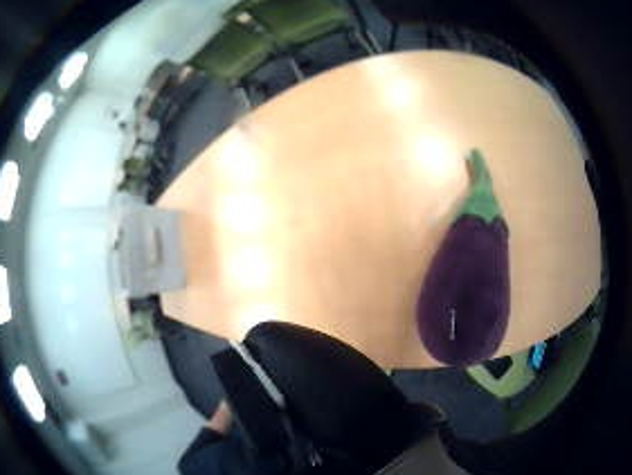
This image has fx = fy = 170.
(1) Is the camera more than 20 inches away from the point at (230, 314)? Answer yes or no.
Solution: no
(2) How much distance separates the camera from the point at (203, 269)?
Solution: 13.0 inches, roughly.
(3) Determine whether the point at (192, 282) is positioned farther from the camera than the point at (235, 287). Answer yes or no.
Solution: yes
(4) Compute the depth of the point at (167, 221) in camera coordinates.
Solution: Roughly 13.3 inches from the viewpoint.
(5) Does the gap between the lens and the point at (217, 262) exceed 7 inches? Answer yes or no.
Solution: yes
(6) How far is the point at (235, 205) from where the picture was taken?
Solution: Approximately 12.1 inches.
